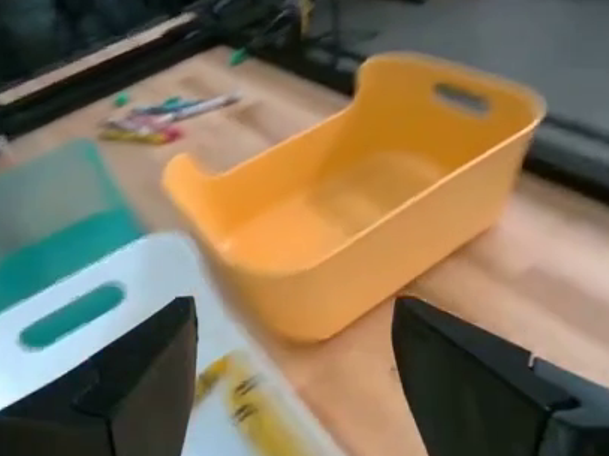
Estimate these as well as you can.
checking depth order, point (12, 314) or point (530, 18) nearer the camera? -> point (12, 314)
Point (582, 23): less than 4 meters from camera? (Y/N) -> Y.
need distance point (12, 314) to point (582, 23)
Give it in metres. -> 2.792
